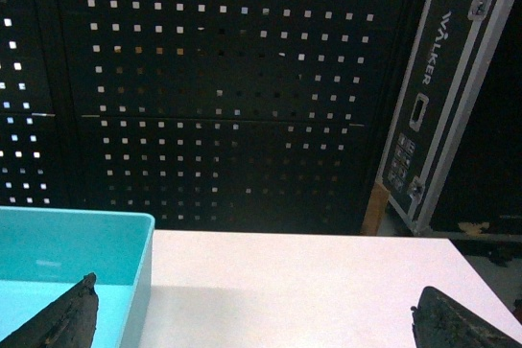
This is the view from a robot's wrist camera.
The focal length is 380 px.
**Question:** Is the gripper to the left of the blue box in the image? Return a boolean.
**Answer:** False

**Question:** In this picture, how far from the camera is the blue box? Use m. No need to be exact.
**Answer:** Around 0.45 m.

